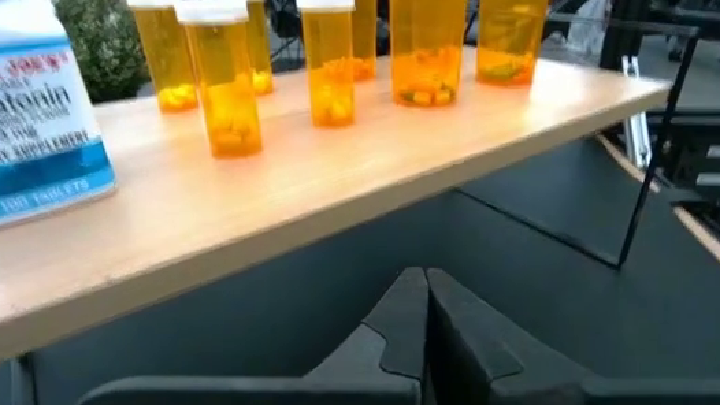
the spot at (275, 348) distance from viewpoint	29 centimetres
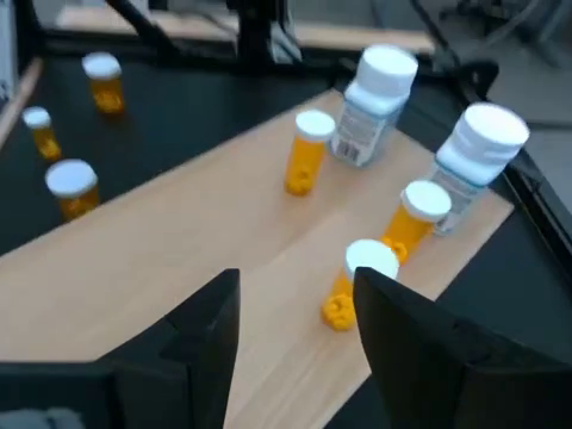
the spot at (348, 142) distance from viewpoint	31 centimetres
